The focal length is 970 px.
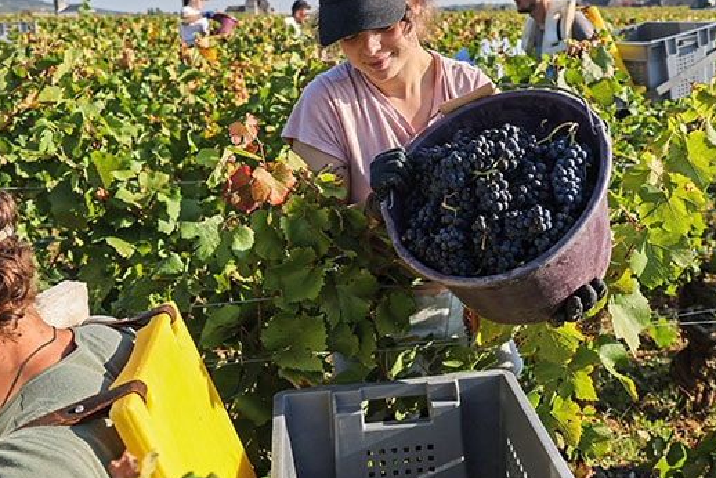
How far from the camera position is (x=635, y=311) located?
7.83 feet

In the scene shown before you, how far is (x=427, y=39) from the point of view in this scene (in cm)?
245

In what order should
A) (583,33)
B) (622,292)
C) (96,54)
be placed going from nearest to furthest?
(622,292) < (583,33) < (96,54)

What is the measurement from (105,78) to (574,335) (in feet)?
11.5

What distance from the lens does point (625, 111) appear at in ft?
11.9

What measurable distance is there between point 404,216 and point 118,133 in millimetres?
1958

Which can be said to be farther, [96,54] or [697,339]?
[96,54]

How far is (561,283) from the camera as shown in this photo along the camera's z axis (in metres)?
1.65

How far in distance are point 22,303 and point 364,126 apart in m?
0.95

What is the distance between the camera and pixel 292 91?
17.9 feet

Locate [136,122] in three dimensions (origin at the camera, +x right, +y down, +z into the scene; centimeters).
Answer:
(-105, -55, 455)

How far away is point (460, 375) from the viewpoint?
6.74 ft

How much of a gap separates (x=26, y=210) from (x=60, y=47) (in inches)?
86.9

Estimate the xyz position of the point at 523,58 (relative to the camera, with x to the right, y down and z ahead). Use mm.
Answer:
(697, -763, 4148)

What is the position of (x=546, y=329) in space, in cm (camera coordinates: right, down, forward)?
(45, 21, 232)

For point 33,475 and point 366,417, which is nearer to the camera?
point 33,475

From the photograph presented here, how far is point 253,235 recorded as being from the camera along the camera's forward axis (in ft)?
6.95

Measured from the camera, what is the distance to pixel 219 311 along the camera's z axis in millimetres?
2181

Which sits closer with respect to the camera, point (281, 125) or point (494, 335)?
point (494, 335)

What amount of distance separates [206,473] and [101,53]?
687 cm

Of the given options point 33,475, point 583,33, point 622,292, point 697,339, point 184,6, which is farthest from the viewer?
point 184,6

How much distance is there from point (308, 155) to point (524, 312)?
2.51 feet

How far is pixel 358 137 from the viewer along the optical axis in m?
2.26
